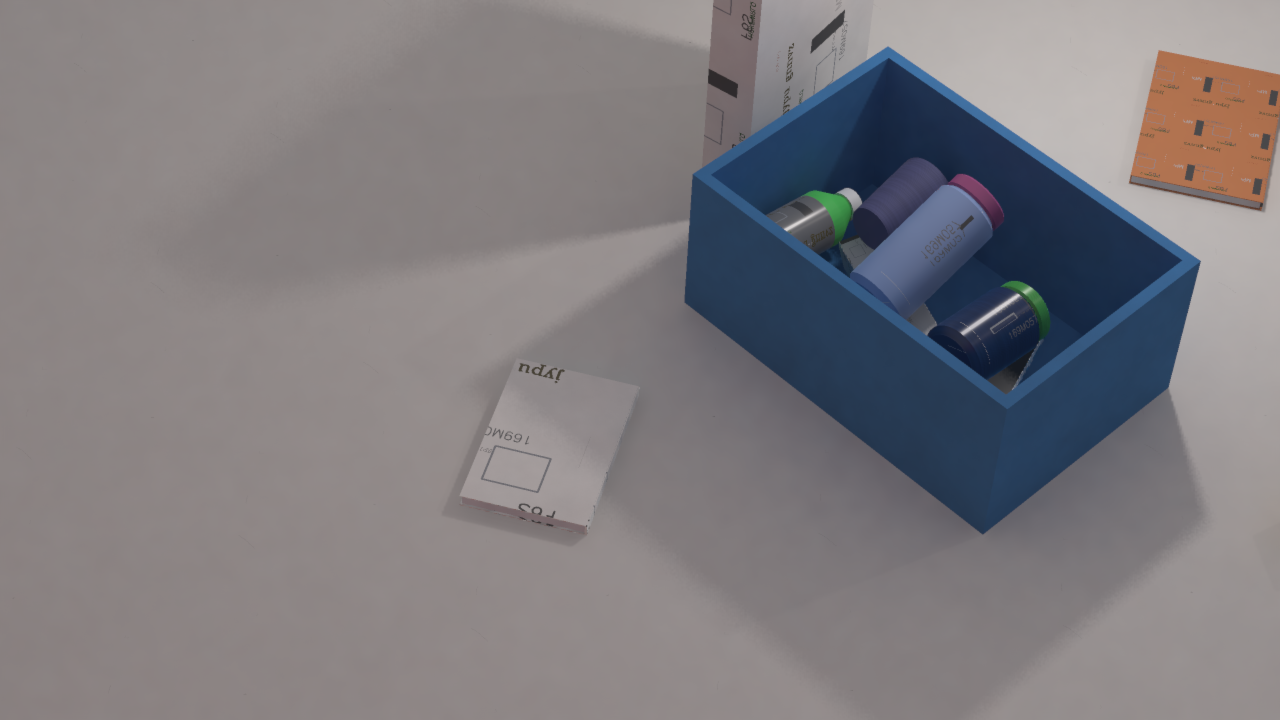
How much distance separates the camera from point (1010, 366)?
2.68m

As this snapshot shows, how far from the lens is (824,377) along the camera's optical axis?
8.602 ft

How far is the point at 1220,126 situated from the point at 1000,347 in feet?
1.69

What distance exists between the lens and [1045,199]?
8.724ft

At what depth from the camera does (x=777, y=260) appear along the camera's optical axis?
258.0 centimetres

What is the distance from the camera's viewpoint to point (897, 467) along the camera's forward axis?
2608 millimetres

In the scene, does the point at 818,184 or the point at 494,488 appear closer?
the point at 494,488

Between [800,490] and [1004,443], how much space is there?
0.21 meters

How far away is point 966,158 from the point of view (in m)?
2.72

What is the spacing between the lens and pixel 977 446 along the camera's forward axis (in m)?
2.50

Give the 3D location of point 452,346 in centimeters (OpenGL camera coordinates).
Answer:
(-17.5, 1.3, -269.0)

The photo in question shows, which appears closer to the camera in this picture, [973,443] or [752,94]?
[973,443]

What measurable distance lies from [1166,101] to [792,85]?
419 millimetres

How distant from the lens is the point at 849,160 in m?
2.79

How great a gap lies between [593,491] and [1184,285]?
557 mm

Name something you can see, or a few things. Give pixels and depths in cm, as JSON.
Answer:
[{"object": "cup", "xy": [896, 200], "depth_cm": 268.1}, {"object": "book", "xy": [550, 446], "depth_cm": 259.6}]

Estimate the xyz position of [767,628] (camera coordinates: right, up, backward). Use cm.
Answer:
(11.0, -23.1, -248.4)
